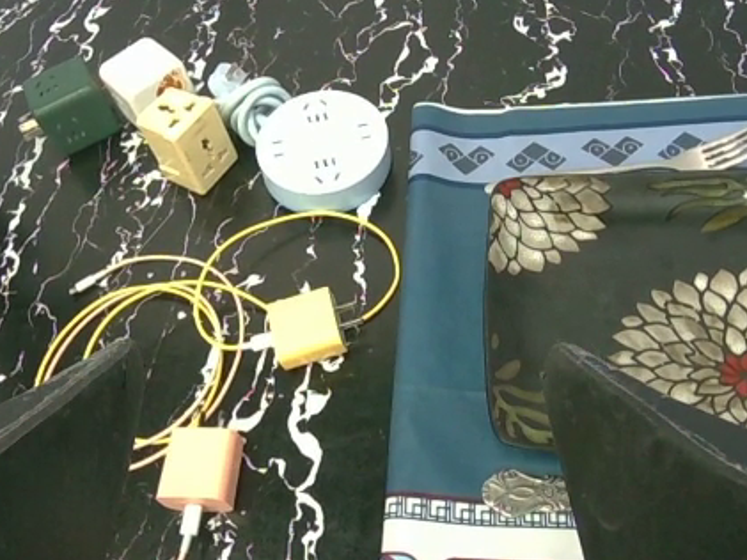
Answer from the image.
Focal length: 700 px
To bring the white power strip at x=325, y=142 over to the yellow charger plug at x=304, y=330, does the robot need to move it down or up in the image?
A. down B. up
A
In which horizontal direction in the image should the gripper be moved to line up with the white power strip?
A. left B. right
A
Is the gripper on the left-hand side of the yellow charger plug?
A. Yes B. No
B
